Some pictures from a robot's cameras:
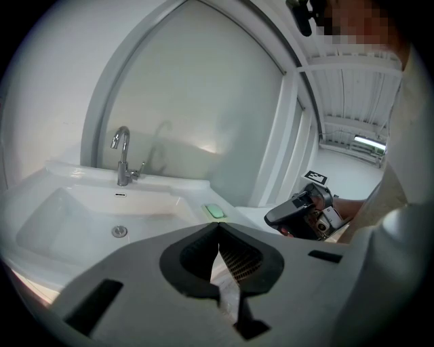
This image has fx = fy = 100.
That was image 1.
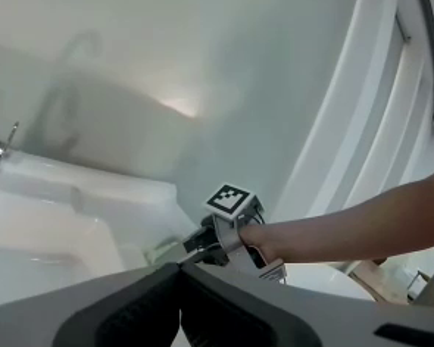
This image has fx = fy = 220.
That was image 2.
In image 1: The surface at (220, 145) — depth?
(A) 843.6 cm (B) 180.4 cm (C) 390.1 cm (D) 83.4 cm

D

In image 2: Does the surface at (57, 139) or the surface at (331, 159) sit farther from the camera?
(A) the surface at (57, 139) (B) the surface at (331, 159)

B

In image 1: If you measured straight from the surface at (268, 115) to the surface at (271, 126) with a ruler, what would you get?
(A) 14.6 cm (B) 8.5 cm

A

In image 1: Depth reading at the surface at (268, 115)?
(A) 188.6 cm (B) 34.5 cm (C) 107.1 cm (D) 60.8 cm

C

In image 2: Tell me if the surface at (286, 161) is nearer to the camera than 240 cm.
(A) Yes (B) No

A

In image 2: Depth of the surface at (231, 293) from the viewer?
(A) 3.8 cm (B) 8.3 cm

B

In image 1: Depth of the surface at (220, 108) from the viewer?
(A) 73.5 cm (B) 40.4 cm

A

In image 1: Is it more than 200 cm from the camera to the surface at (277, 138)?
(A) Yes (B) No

B

